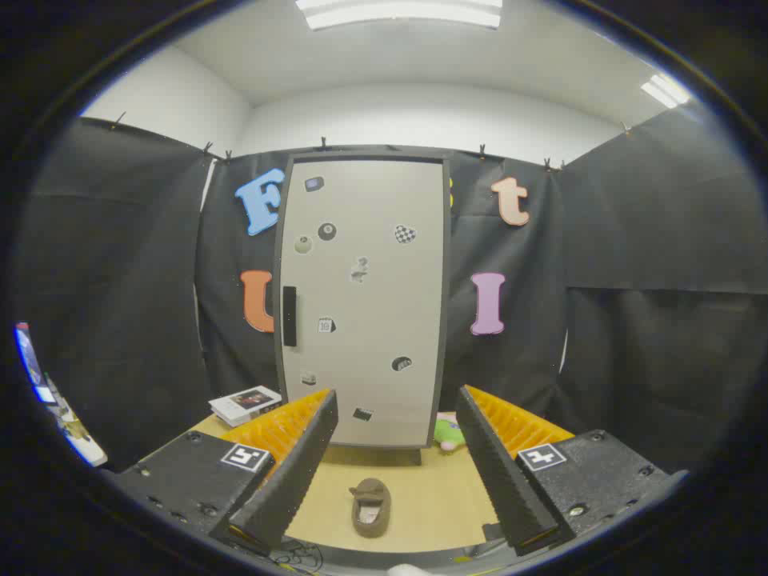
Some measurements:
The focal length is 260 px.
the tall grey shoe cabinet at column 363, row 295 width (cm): 41.9
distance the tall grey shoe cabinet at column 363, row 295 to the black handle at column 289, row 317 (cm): 18.4
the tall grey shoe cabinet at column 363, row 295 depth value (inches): 23.0
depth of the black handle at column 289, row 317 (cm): 57.5
